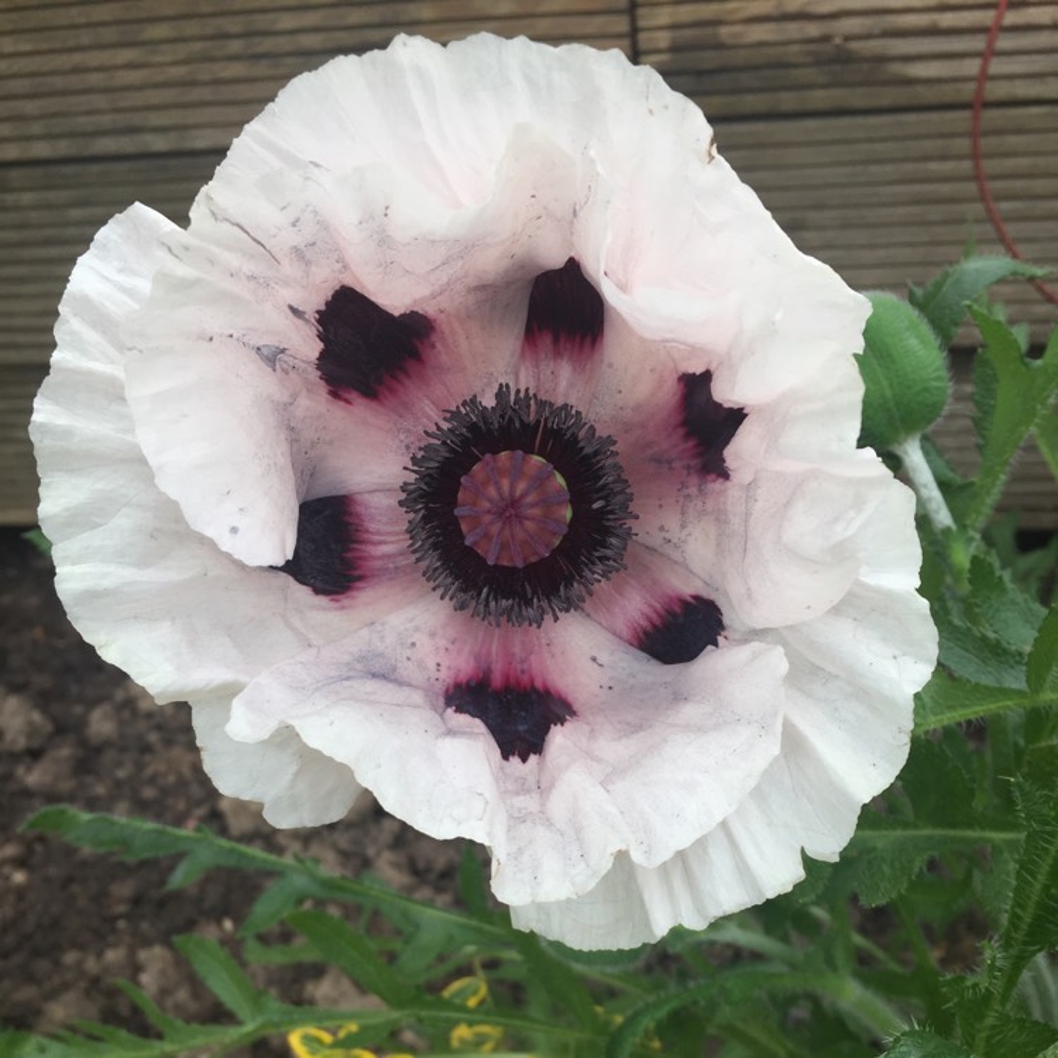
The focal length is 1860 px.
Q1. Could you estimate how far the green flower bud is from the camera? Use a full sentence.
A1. The camera sees the green flower bud at a depth of 33.5 centimeters.

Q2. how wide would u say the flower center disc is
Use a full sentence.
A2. To fit around the flower center disc, the fingers should spread 1.9 centimeters.

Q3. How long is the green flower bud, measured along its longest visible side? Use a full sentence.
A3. The length of the green flower bud is about 2.6 centimeters.

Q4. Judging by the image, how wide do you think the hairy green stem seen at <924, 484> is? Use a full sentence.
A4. A gripper closing on the hairy green stem seen at <924, 484> needs an opening of about 0.4 centimeters.

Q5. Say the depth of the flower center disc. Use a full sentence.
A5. The camera sees the flower center disc at a depth of 31.8 centimeters.

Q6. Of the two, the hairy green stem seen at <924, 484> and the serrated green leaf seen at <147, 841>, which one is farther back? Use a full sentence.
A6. In this photo, of the hairy green stem seen at <924, 484> and the serrated green leaf seen at <147, 841>, the more distant one is the serrated green leaf.

